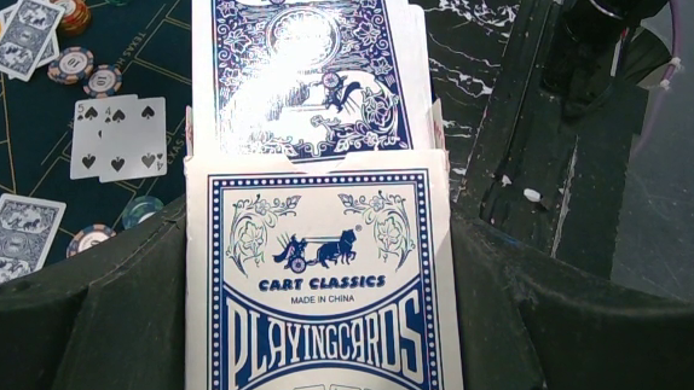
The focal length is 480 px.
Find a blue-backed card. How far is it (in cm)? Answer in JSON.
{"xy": [308, 73], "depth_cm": 13.4}
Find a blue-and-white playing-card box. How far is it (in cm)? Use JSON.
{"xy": [323, 300], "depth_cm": 11.0}
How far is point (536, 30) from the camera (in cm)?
56.2
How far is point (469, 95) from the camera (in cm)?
51.7
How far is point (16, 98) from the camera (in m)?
0.49
